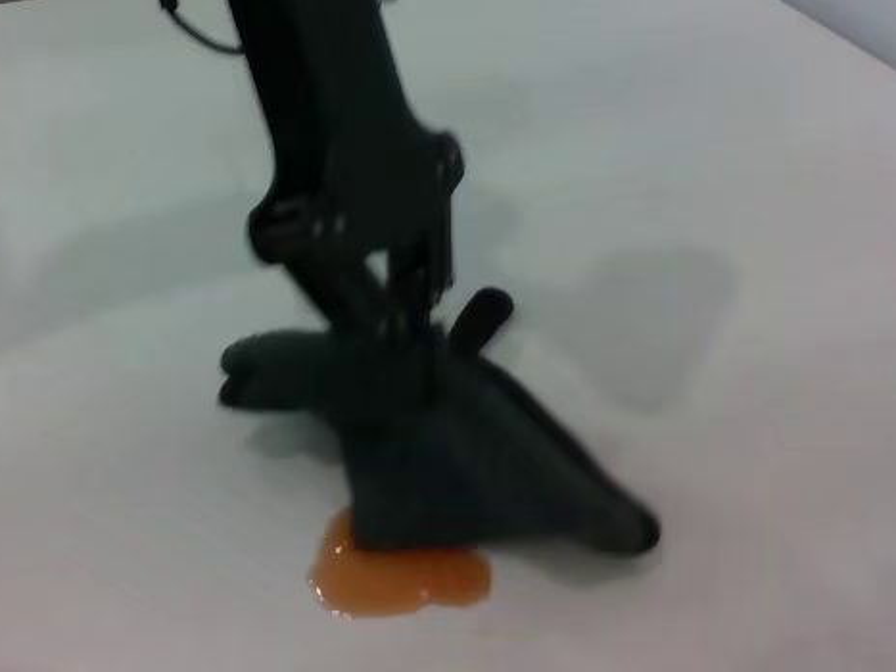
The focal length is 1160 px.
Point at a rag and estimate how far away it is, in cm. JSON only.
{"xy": [476, 454], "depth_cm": 34.8}
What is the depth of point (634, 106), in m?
0.598
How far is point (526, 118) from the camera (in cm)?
59.2
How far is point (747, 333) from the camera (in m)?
0.451
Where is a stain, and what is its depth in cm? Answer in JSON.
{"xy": [401, 578], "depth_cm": 36.0}
